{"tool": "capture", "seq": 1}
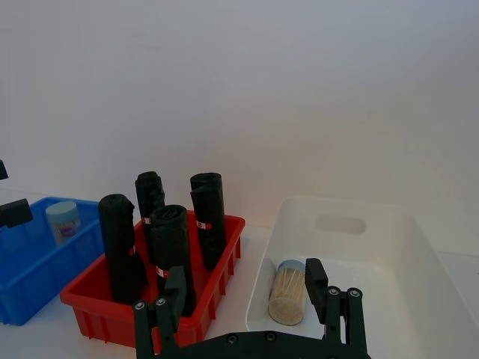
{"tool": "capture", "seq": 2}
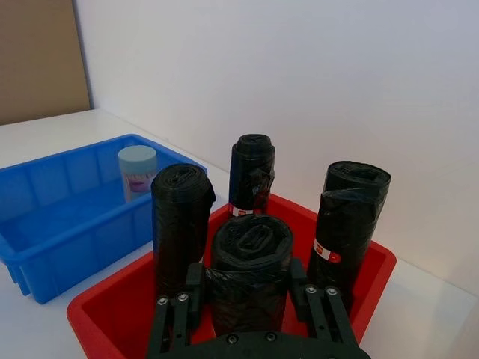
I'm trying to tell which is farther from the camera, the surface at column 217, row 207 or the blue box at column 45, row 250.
the surface at column 217, row 207
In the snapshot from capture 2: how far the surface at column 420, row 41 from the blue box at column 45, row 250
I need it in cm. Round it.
41 cm
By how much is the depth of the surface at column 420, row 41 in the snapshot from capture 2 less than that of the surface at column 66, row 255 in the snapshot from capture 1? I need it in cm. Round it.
16 cm
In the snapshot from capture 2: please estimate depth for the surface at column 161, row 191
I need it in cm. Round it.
18 cm
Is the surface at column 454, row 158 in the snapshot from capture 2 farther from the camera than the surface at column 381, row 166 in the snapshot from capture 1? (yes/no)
no
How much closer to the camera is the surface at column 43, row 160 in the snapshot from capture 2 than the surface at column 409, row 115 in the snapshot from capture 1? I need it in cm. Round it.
8 cm
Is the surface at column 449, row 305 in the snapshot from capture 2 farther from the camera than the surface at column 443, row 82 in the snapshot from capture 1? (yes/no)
no
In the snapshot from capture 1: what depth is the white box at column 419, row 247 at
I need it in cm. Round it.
38 cm
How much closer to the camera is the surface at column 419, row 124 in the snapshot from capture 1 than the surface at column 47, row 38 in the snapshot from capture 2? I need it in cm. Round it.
18 cm
